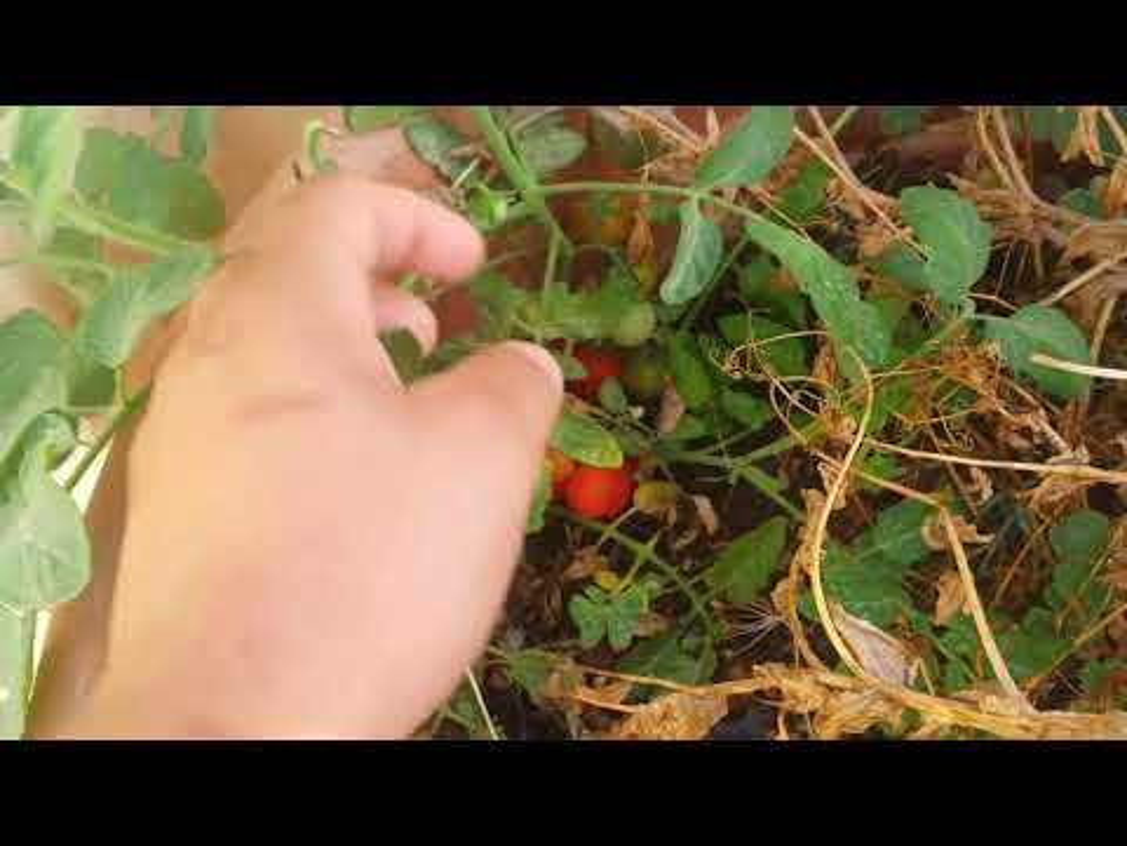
A gripper closing on the red cherry tomato near <599, 492> needs an opening of about 26 millimeters.
The estimated depth of the twig near <825, 525> from the camera is 640 millimeters.
From the image, the width of the twig near <825, 525> is estimated at 4 millimeters.
The estimated distance from the red cherry tomato near <599, 492> to the twig near <825, 525> is 102 millimeters.
As far as I can tell, the plant stem near <651, 555> is 698 millimeters from the camera.
